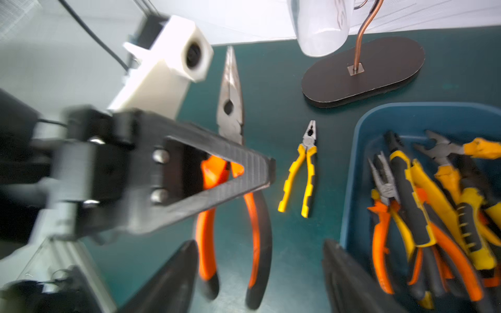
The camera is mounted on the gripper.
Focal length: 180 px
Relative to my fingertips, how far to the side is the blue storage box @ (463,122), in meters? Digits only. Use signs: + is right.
0.277
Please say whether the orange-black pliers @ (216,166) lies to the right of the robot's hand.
No.
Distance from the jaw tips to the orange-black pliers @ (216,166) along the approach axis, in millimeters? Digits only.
41
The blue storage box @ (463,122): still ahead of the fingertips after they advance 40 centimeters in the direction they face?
No.
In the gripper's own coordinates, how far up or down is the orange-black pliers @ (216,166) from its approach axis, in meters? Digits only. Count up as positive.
0.026
